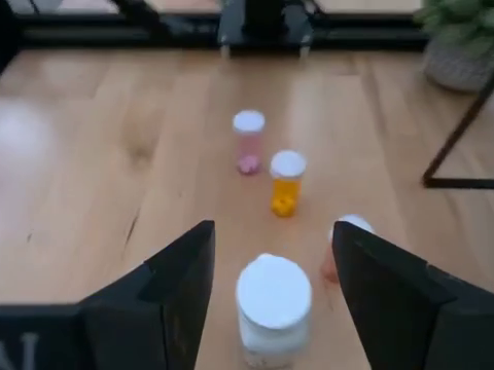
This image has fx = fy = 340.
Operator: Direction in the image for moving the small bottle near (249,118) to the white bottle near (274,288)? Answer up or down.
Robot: Down
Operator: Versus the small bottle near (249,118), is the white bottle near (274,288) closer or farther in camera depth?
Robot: Closer
